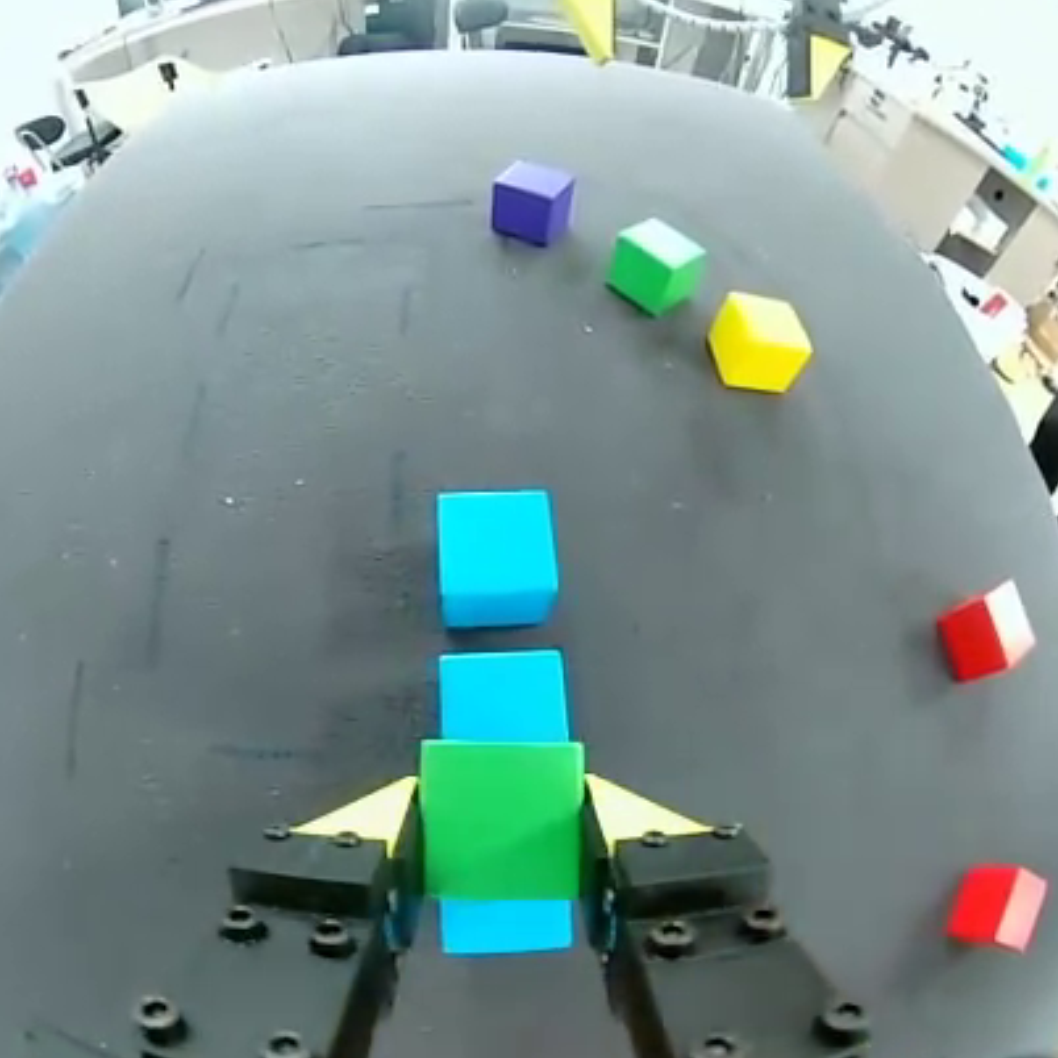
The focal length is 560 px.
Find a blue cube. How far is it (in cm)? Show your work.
Pixel: (501, 582)
Endpoints: (495, 493), (500, 625)
Size in pixels = sqrt((500 - 495)^2 + (625 - 493)^2) = 132 px
True size: about 3.7 cm
Distance = focal length * true size / size in pixels = 560 * 3.7 / 132 = 15.7 cm
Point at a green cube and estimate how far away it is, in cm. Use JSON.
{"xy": [501, 801], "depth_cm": 10.0}
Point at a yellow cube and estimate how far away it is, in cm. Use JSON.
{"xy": [756, 338], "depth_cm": 18.6}
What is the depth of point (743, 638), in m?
0.173
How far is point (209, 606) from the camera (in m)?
0.165
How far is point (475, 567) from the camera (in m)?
0.144
